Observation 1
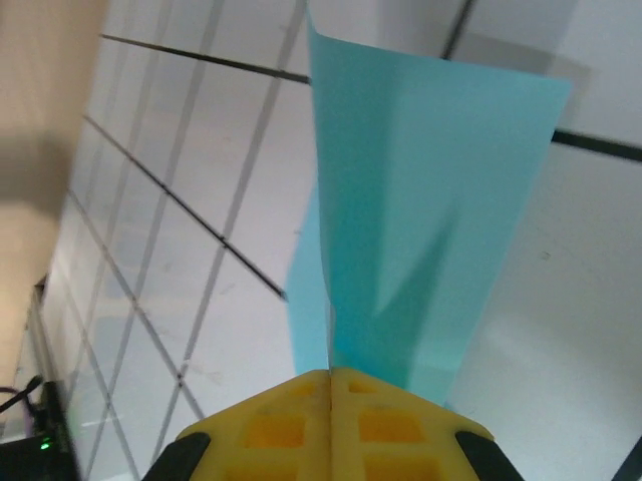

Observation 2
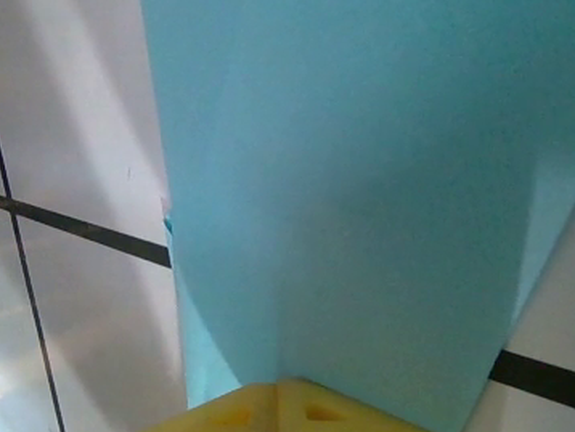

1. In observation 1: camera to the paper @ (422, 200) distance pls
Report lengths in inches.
5.3
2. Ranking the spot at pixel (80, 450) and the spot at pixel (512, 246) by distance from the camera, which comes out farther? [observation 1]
spot at pixel (80, 450)
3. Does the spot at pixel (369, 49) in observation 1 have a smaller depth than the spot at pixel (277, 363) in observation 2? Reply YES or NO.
NO
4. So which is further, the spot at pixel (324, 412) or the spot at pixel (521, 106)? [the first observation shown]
spot at pixel (521, 106)
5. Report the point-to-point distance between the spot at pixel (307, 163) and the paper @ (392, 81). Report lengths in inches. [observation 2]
0.6
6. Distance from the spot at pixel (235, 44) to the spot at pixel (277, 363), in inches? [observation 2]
1.8
